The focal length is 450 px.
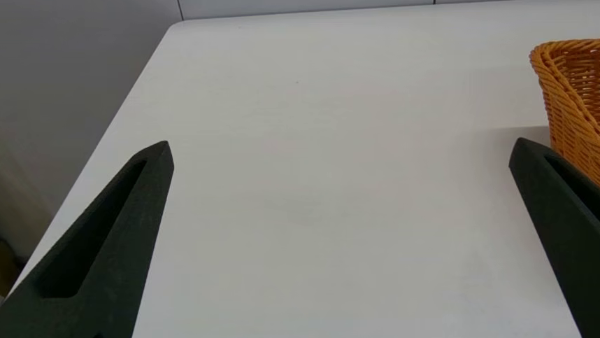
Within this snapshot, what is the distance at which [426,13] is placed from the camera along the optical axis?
2.281 ft

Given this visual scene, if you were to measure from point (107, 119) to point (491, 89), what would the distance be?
0.686 meters

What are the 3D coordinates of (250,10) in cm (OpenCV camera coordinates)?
(-7.9, -25.4, 73.0)

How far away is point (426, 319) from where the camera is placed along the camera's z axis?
303 millimetres

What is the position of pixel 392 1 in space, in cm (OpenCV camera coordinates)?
(14.9, -26.8, 71.7)

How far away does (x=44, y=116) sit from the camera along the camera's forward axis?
866 millimetres

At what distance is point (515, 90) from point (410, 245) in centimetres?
27.3

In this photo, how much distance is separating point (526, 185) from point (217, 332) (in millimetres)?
251

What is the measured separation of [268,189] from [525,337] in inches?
9.24

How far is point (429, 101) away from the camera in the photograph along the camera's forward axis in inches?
19.93

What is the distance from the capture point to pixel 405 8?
0.715 m

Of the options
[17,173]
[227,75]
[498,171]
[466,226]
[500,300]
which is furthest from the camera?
[17,173]

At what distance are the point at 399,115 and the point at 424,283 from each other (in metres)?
0.218

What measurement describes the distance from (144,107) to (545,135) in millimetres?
442

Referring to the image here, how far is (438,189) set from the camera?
1.311ft

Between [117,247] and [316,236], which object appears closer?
[117,247]

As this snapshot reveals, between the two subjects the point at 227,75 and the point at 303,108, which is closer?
the point at 303,108

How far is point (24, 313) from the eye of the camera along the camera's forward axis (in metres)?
0.070

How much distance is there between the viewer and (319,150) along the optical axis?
453 mm

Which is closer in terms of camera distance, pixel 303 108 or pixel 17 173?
pixel 303 108

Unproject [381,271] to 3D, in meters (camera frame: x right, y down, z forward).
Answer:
(0.061, 0.077, 0.335)

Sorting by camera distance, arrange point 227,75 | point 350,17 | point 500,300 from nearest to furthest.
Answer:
point 500,300 < point 227,75 < point 350,17

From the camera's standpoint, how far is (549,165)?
0.102 meters
